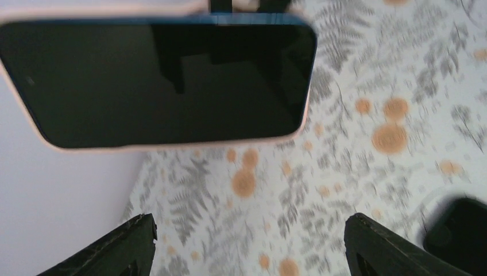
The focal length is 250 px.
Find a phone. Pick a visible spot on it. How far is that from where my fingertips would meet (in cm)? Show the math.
Where the fingertips would meet: pixel (249, 227), depth ~ 9.5 cm
Phone: pixel (161, 80), depth ~ 12.2 cm
Ahead = object depth - fingertip depth = 12.2 - 9.5 = 2.7 cm
Right of the fingertips ~ -4.3 cm
Down from the fingertips ~ -6.2 cm
Distance = sqrt(ahead**2 + right**2 + down**2) = sqrt(2.7**2 + (-4.3)**2 + (-6.2)**2) = 8.0 cm
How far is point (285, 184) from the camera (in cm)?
37.0
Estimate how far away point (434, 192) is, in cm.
27.6
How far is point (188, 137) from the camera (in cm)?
14.3
